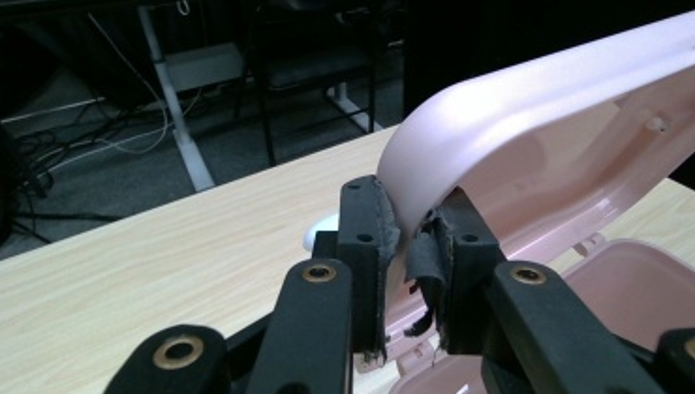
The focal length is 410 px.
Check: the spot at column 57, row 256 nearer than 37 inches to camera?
Yes
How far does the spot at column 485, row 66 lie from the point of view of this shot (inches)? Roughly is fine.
52
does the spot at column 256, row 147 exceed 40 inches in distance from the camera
Yes
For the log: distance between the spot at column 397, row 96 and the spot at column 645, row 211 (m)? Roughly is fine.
1.74
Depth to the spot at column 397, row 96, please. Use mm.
2114
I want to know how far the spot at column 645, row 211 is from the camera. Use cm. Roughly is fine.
46
